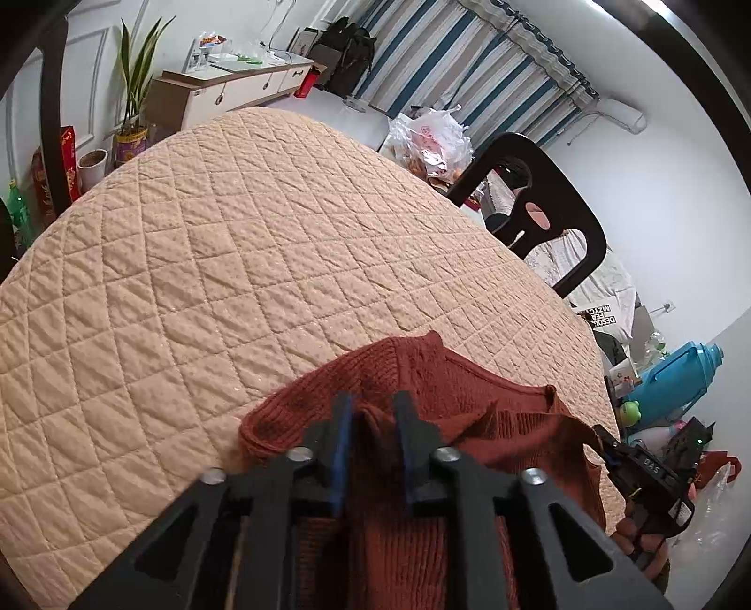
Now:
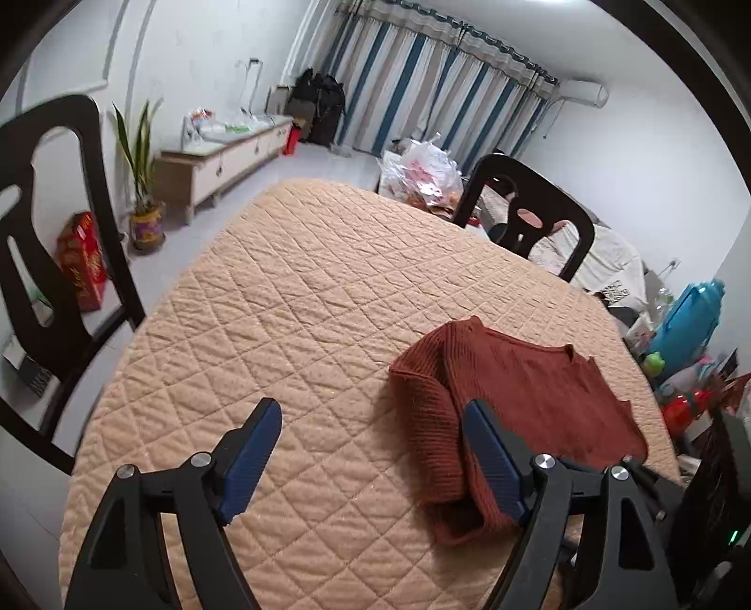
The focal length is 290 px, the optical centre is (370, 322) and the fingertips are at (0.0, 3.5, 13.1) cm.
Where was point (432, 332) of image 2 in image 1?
[355, 352]
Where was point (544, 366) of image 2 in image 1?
[514, 416]
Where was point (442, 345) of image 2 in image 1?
[365, 379]
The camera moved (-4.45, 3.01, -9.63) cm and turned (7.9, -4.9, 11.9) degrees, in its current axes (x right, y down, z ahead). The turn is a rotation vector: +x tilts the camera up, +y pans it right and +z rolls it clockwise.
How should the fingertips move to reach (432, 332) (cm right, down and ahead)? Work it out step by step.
In image 1: (355, 352)
Lens distortion: small
Without the rotation = (355, 352) rotated by (-7.9, 4.9, -11.9) degrees = (391, 393)
Parallax in y = 393 − 332 = 61 px
Pixels from centre = 393 − 322 = 71 px
Depth = (focal length × move down − pixels from centre × move ahead) / parallax = (290 × 3.01 − 71 × (-9.63)) / 61 = (872.9 − (-683.73)) / 61 = 1556.63 / 61 = 25.5 cm
Right of the camera = (x − centre x) × depth / focal length = (432 − 370) × 25.5 / 290 = 5.5 cm
Down from the camera = (y − centre y) × depth / focal length = (332 − 322) × 25.5 / 290 = 0.9 cm
Offset = (right, down, depth) − fingertips = (5.5, 0.9, 25.5) − (0.0, 3.5, 13.1) = (5.5, -2.6, 12.4) cm
Would the fingertips close on that exact spot? no
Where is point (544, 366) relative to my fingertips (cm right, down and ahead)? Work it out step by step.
In image 1: (514, 416)
Lens distortion: large, but it has little effect on this depth
Without the rotation = (514, 416) rotated by (-7.9, 4.9, -11.9) degrees = (577, 430)
Parallax in y = 430 − 366 = 64 px
Pixels from centre = 430 − 322 = 108 px
Depth = (focal length × move down − pixels from centre × move ahead) / parallax = (290 × 3.01 − 108 × (-9.63)) / 64 = (872.9 − (-1040.04)) / 64 = 1912.94 / 64 = 29.9 cm
Right of the camera ≈ 20.9 cm
Down from the camera ≈ 5.2 cm
Offset = (right, down, depth) − fingertips = (20.9, 5.2, 29.9) − (0.0, 3.5, 13.1) = (20.9, 1.7, 16.8) cm
Would the fingertips close on that exact spot? no
